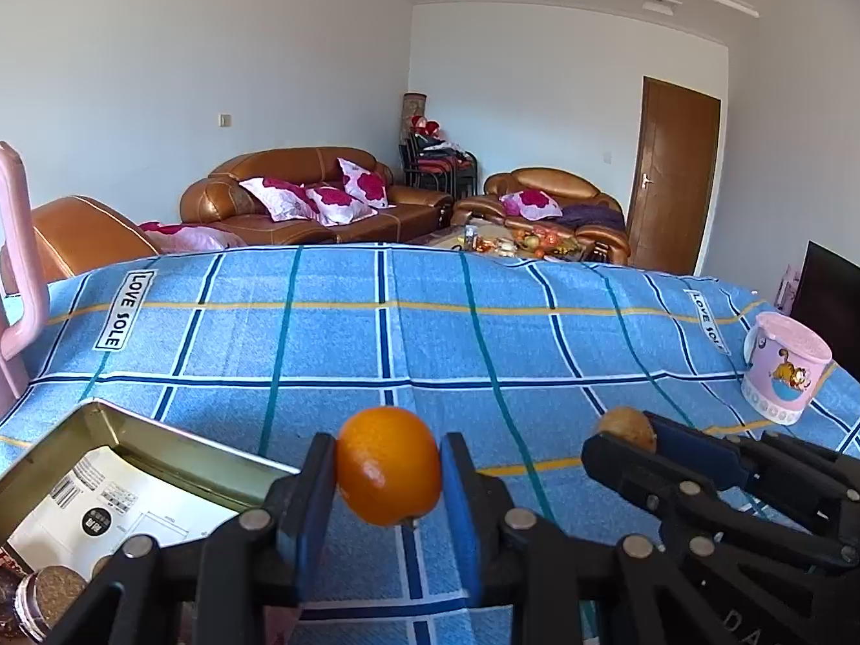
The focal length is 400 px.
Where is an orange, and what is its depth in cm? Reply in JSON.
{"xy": [386, 452], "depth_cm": 11.2}
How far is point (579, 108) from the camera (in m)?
3.14
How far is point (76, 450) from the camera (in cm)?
16.5
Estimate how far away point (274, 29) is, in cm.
217.7
